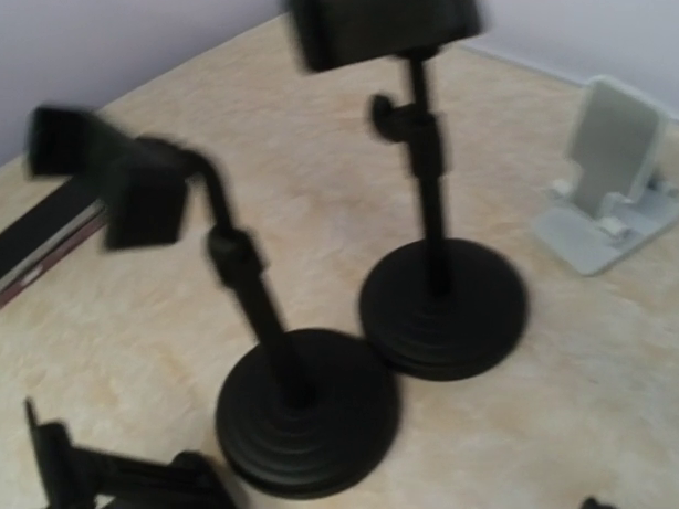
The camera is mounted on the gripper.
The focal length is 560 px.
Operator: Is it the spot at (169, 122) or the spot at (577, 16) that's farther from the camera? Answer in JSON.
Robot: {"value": "spot at (169, 122)"}
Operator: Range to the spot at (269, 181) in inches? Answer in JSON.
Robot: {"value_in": 20}
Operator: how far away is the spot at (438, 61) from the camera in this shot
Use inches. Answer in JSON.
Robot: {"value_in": 24}
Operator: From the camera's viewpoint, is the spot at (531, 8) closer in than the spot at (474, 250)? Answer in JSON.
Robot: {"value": false}
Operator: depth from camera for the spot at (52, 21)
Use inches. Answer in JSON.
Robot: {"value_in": 25}
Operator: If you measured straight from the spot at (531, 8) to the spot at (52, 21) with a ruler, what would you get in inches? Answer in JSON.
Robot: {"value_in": 23}
